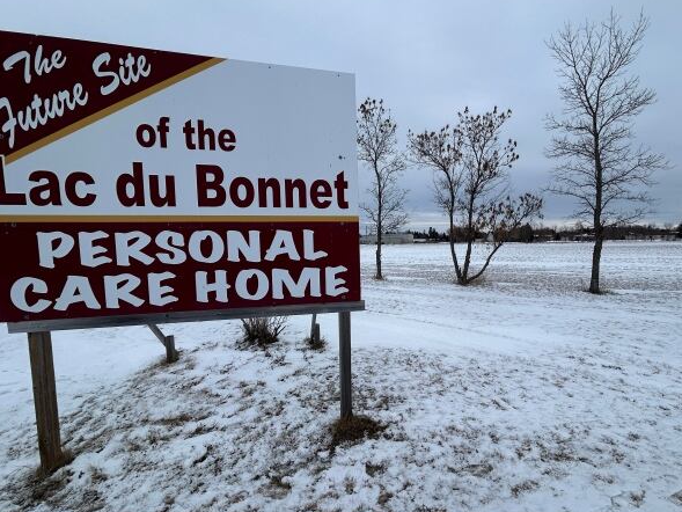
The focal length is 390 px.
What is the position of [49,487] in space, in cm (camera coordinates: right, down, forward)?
(-236, 189, 338)

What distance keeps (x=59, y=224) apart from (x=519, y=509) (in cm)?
411

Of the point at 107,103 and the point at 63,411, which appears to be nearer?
the point at 107,103

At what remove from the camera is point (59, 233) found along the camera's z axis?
3.33m

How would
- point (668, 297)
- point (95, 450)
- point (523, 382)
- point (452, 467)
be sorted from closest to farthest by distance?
point (452, 467)
point (95, 450)
point (523, 382)
point (668, 297)

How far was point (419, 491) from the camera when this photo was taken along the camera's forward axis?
114 inches

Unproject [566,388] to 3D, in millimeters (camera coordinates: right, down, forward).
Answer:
(2808, 1651, 4585)

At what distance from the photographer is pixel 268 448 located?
11.8 ft

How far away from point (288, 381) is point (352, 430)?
1.46 meters

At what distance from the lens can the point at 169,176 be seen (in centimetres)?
349

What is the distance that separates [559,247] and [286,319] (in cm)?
5887

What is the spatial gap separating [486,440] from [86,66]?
466cm

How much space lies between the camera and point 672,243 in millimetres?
59540

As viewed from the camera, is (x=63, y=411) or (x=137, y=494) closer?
(x=137, y=494)

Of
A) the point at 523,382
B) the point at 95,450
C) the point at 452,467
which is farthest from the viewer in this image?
the point at 523,382

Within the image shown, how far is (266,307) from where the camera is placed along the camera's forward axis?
368 cm

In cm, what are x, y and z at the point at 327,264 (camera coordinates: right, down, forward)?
(-12, 9, 382)

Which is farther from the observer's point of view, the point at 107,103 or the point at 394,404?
the point at 394,404

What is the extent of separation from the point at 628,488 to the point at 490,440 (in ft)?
3.55

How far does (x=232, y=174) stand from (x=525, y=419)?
372cm

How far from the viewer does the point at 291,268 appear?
3.72 metres

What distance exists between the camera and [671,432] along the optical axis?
11.8 feet

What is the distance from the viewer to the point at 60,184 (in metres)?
3.34
